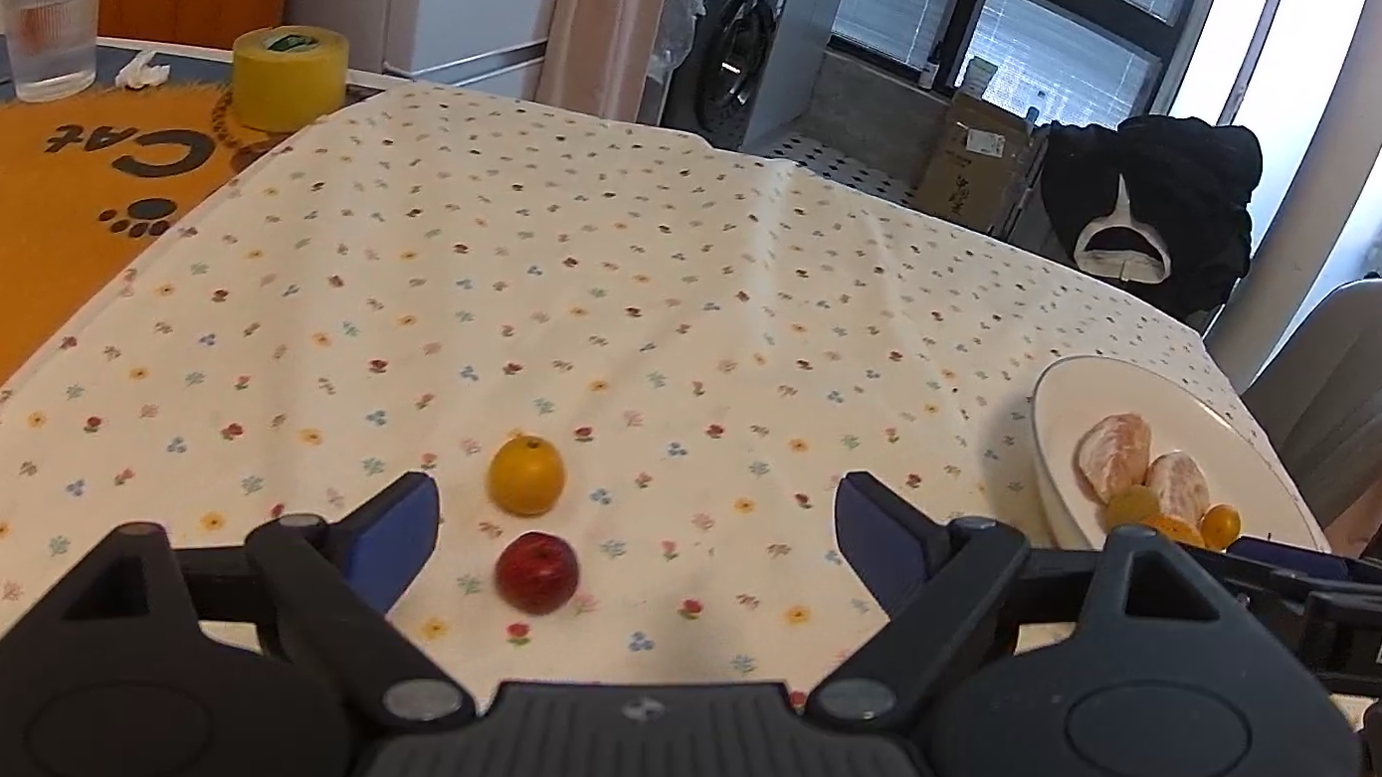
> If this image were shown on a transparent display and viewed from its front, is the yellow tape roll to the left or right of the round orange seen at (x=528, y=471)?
left
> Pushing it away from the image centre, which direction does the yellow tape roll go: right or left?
left
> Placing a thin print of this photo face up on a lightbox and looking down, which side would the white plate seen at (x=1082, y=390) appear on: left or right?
right
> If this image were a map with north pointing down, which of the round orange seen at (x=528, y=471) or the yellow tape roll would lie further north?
the round orange
